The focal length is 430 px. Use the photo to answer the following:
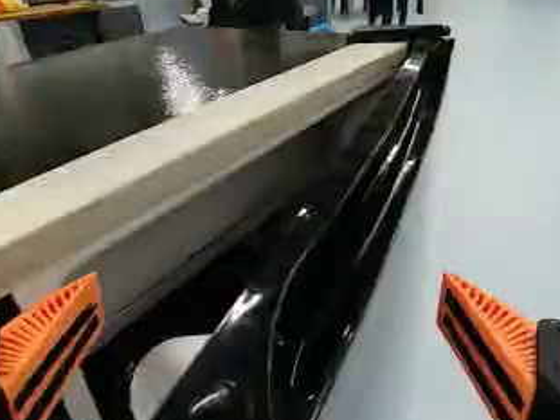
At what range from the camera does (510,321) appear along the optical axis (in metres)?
0.148

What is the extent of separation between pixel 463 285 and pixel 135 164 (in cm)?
15.6

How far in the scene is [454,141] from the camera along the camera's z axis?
2.106 metres

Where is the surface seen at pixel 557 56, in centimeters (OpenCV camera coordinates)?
(210.9, -116.8, 327.1)

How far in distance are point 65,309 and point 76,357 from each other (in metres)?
0.022

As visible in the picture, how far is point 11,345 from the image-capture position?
131 millimetres

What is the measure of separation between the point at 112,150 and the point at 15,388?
0.136 m

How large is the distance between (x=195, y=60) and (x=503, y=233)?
134.3 centimetres

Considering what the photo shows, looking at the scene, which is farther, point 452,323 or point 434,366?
point 434,366

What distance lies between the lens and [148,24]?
3.061 m

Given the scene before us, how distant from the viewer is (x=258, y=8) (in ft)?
5.999

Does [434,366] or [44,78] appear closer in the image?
[44,78]

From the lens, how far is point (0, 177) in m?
0.208

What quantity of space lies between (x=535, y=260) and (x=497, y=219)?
228mm

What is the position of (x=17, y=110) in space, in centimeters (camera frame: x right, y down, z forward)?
(-18.8, -7.1, 29.8)

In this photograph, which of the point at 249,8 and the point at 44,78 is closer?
the point at 44,78

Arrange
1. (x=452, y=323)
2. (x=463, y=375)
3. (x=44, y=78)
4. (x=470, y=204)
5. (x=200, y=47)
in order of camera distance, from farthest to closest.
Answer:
(x=470, y=204) > (x=463, y=375) > (x=200, y=47) > (x=44, y=78) > (x=452, y=323)

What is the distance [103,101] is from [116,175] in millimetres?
128

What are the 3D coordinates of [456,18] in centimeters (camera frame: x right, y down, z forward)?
(198.4, -215.2, 479.8)

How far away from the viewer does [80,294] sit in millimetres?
163

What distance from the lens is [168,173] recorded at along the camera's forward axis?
0.216 meters

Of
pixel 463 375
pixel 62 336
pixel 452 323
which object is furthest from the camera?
pixel 463 375

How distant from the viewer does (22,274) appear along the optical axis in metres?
0.170
